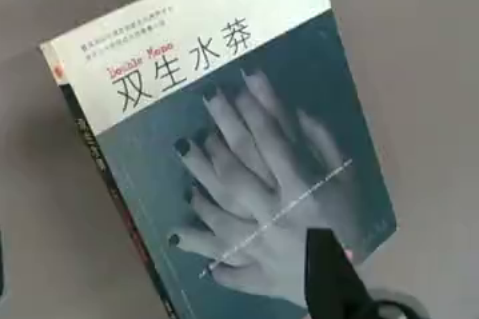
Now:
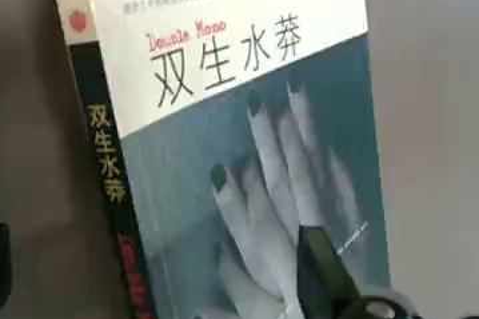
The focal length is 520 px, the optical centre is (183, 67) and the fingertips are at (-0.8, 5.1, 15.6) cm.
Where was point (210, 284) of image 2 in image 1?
[184, 214]
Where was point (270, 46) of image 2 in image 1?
[218, 47]
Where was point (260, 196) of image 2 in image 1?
[224, 154]
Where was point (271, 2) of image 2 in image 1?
[215, 15]
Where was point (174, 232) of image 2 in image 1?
[147, 185]
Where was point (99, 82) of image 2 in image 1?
[77, 105]
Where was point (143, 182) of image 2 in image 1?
[117, 158]
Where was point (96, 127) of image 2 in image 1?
[83, 130]
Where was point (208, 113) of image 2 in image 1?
[167, 106]
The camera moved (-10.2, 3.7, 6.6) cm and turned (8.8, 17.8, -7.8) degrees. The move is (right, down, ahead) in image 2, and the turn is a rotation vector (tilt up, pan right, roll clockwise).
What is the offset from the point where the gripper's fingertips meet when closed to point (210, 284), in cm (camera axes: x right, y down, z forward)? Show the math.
In image 1: (184, 214)
Lens distortion: small
Without the rotation = (184, 214) rotated by (-8.8, -17.8, 7.8) degrees = (-17, 304)
Parallax in x = -17 − 210 = -227 px
Pixels from centre = -17 − 183 = -200 px
Depth = (focal length × move right − pixels from centre × move ahead) ÷ parallax = (520 × (-10.2) − (-200) × 6.6) ÷ (-227) = (-5304 − (-1320)) ÷ (-227) = -3984 ÷ (-227) = 17.6 cm
Right of the camera = (x − centre x) × depth ÷ focal length = (210 − 183) × 17.6 ÷ 520 = 0.9 cm
Down from the camera = (y − centre y) × depth ÷ focal length = (284 − 67) × 17.6 ÷ 520 = 7.3 cm
Offset = (right, down, depth) − fingertips = (0.9, 7.3, 17.6) − (-0.8, 5.1, 15.6) = (1.7, 2.2, 2.0) cm
Would closing now pinch that exact spot? no
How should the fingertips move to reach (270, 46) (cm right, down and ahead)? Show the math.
In image 1: (218, 47)
Lens distortion: small
Without the rotation = (218, 47) rotated by (-8.8, -17.8, 7.8) degrees = (51, 122)
Parallax in x = 51 − 270 = -219 px
Pixels from centre = 51 − 183 = -132 px
Depth = (focal length × move right − pixels from centre × move ahead) ÷ parallax = (520 × (-10.2) − (-132) × 6.6) ÷ (-219) = (-5304 − (-871.2)) ÷ (-219) = -4432.8 ÷ (-219) = 20.2 cm
Right of the camera = (x − centre x) × depth ÷ focal length = (270 − 183) × 20.2 ÷ 520 = 3.4 cm
Down from the camera = (y − centre y) × depth ÷ focal length = (46 − 67) × 20.2 ÷ 520 = -0.8 cm
Offset = (right, down, depth) − fingertips = (3.4, -0.8, 20.2) − (-0.8, 5.1, 15.6) = (4.2, -5.9, 4.6) cm
Would closing now pinch that exact spot? no
